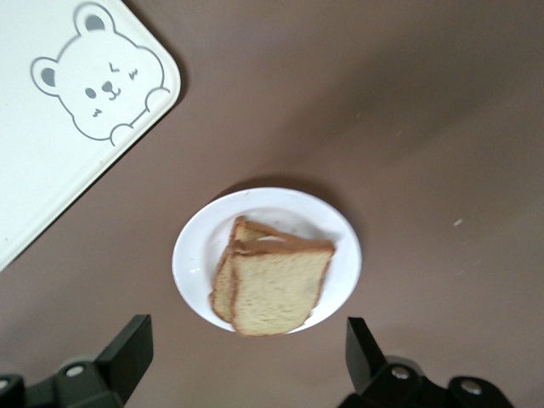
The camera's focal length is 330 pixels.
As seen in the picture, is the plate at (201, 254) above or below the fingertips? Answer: above
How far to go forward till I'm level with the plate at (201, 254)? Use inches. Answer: around 9.3 inches
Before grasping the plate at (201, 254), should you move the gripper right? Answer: no
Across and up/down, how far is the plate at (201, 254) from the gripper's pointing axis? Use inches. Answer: left: 3.0 inches; down: 1.1 inches
